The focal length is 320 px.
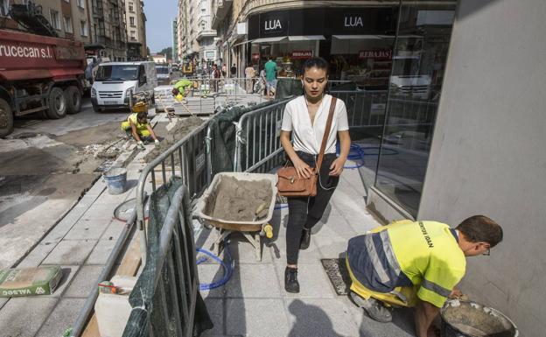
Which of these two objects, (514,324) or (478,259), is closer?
(514,324)

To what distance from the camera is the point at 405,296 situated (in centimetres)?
251

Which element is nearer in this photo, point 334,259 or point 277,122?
point 334,259

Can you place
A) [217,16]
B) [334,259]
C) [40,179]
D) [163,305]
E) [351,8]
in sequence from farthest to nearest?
[217,16]
[351,8]
[40,179]
[334,259]
[163,305]

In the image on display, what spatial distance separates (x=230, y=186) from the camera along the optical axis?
4047 mm

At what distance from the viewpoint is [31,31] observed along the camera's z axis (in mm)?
13078

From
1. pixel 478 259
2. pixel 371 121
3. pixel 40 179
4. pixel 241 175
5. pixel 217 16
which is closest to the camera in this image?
pixel 478 259

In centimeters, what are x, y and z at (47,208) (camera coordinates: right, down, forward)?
(-340, 61, 484)

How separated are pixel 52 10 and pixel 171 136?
82.5 ft

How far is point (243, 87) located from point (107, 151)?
11173 mm

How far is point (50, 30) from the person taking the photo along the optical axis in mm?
13688

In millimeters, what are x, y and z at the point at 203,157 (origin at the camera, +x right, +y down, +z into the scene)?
(-965, -146, 4457)

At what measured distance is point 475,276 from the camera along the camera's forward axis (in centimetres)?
272

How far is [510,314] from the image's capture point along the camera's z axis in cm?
239

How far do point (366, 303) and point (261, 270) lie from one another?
3.53 ft

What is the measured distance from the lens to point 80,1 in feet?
101

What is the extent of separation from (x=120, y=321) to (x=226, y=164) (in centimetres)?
280

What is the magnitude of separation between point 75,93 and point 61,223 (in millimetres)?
12165

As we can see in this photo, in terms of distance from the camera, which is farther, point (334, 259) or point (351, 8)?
point (351, 8)

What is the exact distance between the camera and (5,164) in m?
7.07

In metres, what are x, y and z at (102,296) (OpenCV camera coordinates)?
(-1.16, 0.87, 2.18)

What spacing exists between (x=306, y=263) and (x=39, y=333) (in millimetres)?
2428

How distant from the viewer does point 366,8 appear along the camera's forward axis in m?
16.9
